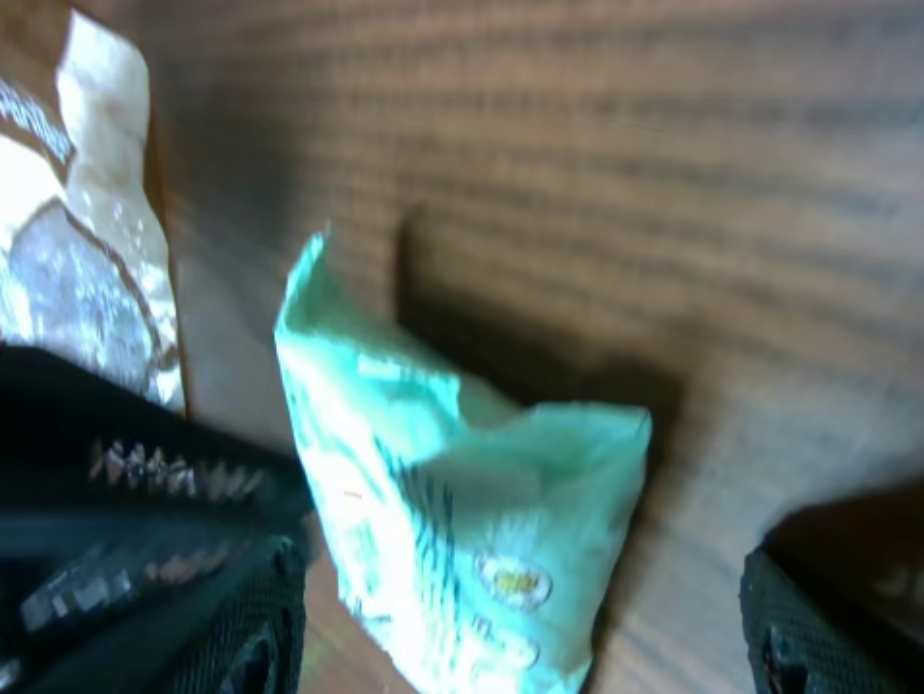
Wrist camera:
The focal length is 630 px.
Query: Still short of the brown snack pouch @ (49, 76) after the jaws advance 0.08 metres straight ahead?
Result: Yes
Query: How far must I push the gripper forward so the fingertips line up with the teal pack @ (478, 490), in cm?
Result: 2.2 centimetres
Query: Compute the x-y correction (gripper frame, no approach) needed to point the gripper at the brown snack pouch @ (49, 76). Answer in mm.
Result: Left: 174 millimetres, up: 66 millimetres
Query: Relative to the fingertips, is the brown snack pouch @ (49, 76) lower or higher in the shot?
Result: Higher
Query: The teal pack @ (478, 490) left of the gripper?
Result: Yes
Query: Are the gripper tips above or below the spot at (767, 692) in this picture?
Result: Above
